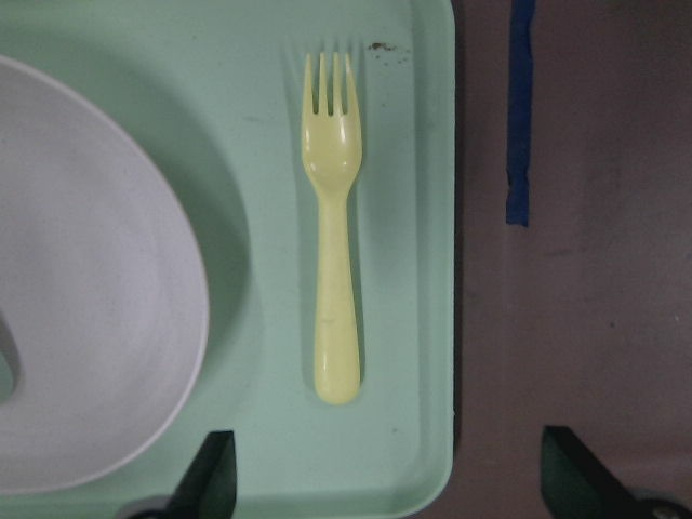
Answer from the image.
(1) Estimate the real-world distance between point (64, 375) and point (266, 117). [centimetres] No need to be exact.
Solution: 16 centimetres
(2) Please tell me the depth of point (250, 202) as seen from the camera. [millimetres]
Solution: 219 millimetres
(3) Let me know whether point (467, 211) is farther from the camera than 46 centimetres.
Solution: no
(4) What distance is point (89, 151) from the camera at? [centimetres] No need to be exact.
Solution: 20 centimetres
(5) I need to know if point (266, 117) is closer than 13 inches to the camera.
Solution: yes
